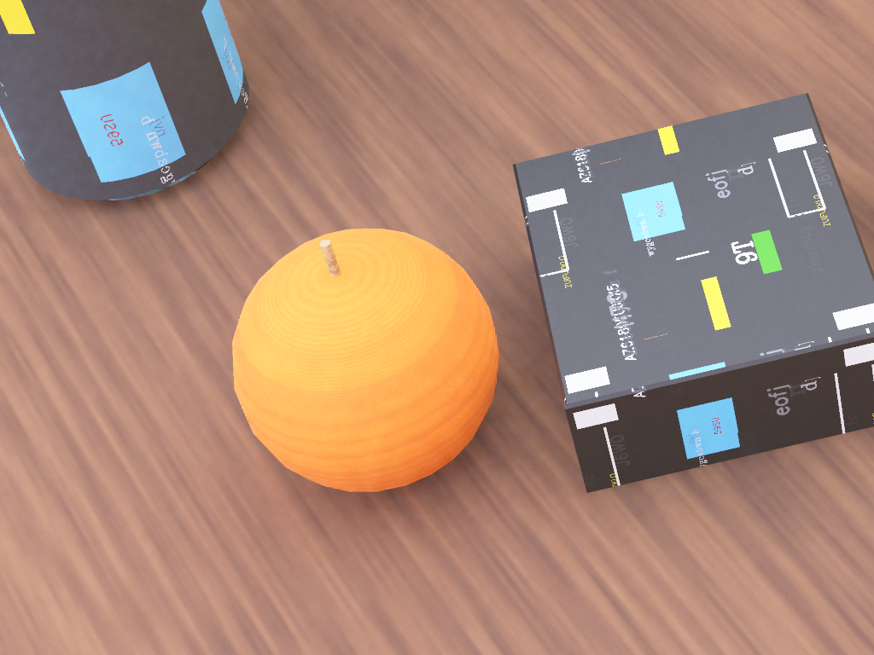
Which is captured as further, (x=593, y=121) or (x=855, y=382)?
(x=593, y=121)

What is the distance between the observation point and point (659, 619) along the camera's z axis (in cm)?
53.0

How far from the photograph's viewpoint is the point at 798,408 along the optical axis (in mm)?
547

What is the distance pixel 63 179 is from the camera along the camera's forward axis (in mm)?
663

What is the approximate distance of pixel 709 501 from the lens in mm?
550

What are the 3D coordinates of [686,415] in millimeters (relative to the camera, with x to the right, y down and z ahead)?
(58, 20, 544)

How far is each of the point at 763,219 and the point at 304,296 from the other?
4.44 inches

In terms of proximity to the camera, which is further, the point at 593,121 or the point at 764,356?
the point at 593,121

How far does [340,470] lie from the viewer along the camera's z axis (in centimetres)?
54.7

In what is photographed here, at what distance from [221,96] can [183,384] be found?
0.305ft

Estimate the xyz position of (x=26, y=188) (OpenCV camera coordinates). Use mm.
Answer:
(-119, -41, 684)

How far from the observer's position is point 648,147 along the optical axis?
1.941 ft

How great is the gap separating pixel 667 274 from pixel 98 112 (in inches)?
6.83

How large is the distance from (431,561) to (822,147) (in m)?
0.140

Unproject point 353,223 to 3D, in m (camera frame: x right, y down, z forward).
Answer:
(-0.023, -0.029, 0.644)

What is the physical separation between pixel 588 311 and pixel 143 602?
128 millimetres

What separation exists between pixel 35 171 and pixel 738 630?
0.849 ft

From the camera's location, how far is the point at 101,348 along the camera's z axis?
24.83 inches

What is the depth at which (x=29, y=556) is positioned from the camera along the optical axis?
1.917ft

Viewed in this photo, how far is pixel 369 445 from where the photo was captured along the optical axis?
54.0 centimetres
